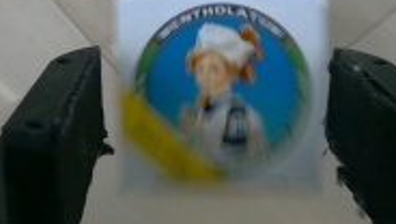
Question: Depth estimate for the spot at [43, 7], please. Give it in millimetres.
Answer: About 171 millimetres

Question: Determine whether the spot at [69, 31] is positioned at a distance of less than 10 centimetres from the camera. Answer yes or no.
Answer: No

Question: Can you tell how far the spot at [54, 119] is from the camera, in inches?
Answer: About 3 inches

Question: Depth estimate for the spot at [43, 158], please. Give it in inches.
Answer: About 3 inches

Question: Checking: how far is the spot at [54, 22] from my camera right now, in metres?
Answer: About 0.17 metres

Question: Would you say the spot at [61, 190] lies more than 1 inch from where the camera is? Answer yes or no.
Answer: Yes

